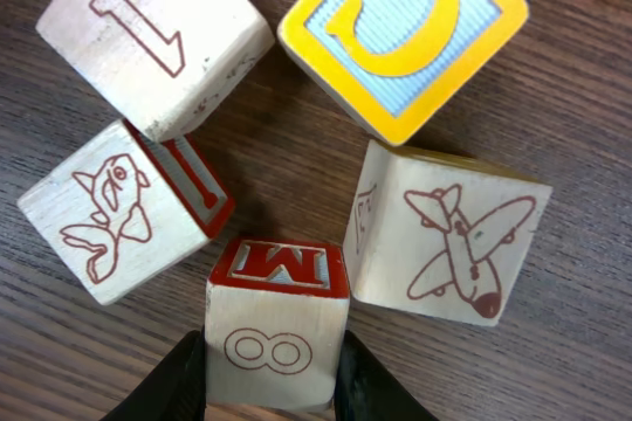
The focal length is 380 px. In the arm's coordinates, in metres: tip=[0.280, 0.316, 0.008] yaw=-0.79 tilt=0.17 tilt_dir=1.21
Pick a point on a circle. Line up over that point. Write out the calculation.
Circle: pixel (249, 343)
Going straight down, the gripper lands at: (270, 348)
Error right in the picture ≈ -0.004 m
Error up in the picture ≈ 0.008 m
Picture right, in the arm's axes = (cos(yaw), sin(yaw)) = (cos(-0.79), sin(-0.79)) = (0.704, -0.710)
Picture up, in the arm's axes = (-sin(yaw), cos(yaw)) = (0.710, 0.704)
Move = error right × picture right + error up × picture up = -0.004 × (0.704, -0.710) + 0.008 × (0.710, 0.704) = (0.003, 0.008) m
Target = tip + move = (0.280, 0.316) + (0.003, 0.008) = (0.283, 0.324) m
Distance to move = √(0.003² + 0.008²) = 0.009 m
Lined up before moving (within 0.02 m)? 0.009 < 0.02, so yes
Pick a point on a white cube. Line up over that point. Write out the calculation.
White cube: pixel (447, 211)
Going straight down, the gripper lands at: (270, 348)
Error right in the picture ≈ 0.033 m
Error up in the picture ≈ 0.040 m
Picture right, in the arm's axes = (cos(yaw), sin(yaw)) = (cos(-0.79), sin(-0.79)) = (0.704, -0.710)
Picture up, in the arm's axes = (-sin(yaw), cos(yaw)) = (0.710, 0.704)
Move = error right × picture right + error up × picture up = 0.033 × (0.704, -0.710) + 0.040 × (0.710, 0.704) = (0.052, 0.005) m
Target = tip + move = (0.280, 0.316) + (0.052, 0.005) = (0.332, 0.321) m
Distance to move = √(0.052² + 0.005²) = 0.052 m
Lined up before moving (within 0.02 m)? 0.052 ≥ 0.02, so no
